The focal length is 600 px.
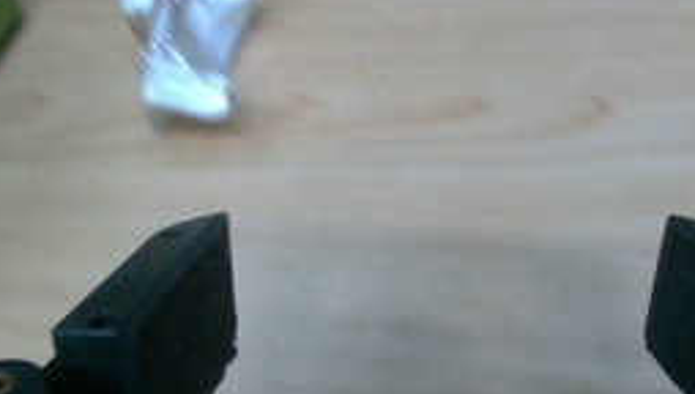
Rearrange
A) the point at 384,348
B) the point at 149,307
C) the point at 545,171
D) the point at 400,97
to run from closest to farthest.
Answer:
the point at 149,307
the point at 384,348
the point at 545,171
the point at 400,97

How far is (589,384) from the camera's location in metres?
0.119

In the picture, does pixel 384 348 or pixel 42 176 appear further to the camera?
pixel 42 176

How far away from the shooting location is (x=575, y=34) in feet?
0.582

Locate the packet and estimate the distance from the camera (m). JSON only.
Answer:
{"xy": [187, 50], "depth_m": 0.179}

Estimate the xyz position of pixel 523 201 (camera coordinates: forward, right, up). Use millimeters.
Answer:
(147, 44, -1)

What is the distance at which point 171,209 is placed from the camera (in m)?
0.163

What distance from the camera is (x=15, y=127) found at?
18.9 centimetres

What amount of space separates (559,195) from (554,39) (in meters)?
0.057

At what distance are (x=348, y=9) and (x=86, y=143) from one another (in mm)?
91

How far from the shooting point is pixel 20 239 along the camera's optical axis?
0.540 ft

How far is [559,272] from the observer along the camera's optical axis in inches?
5.31

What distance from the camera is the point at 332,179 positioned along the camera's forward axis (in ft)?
0.526

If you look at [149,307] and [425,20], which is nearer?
[149,307]

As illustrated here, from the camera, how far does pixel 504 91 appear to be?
0.168 meters

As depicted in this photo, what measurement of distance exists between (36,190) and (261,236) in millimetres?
70

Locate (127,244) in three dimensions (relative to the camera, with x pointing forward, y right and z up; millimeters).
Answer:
(158, -57, -13)
